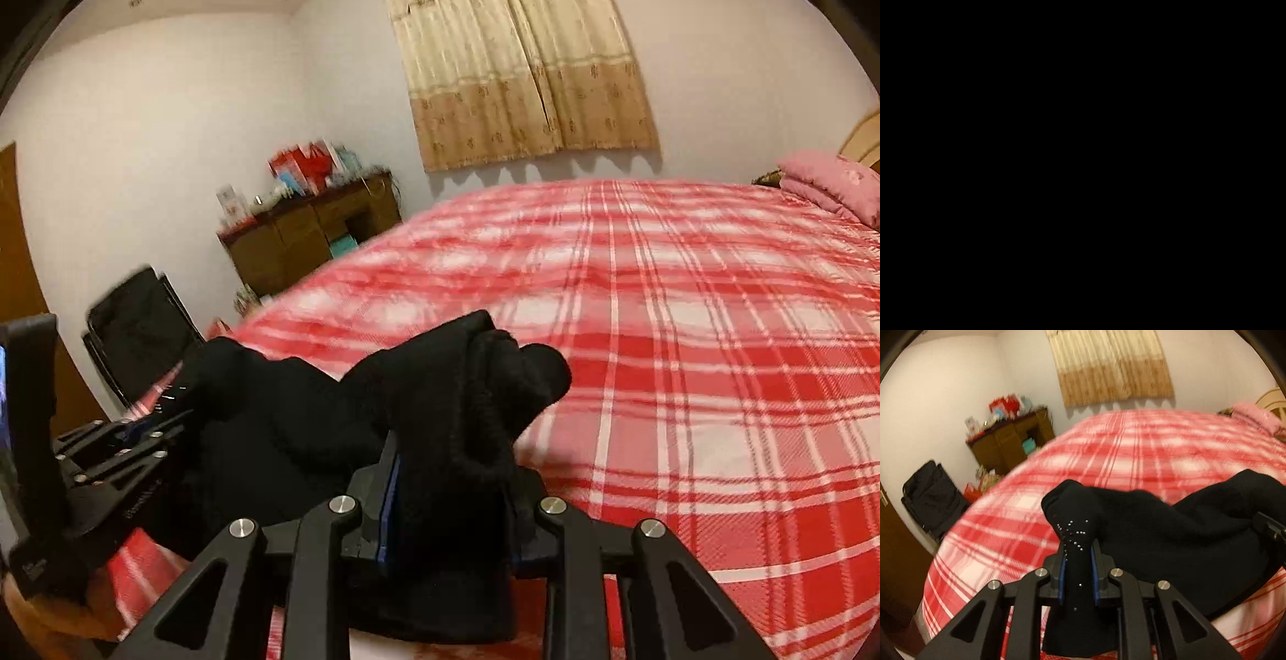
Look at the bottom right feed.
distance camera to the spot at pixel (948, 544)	218 millimetres.
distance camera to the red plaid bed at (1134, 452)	358 millimetres.
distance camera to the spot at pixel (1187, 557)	105 millimetres.
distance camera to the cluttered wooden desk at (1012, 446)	1550 millimetres.
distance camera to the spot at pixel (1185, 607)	45 millimetres.
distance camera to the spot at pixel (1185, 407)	1392 millimetres.
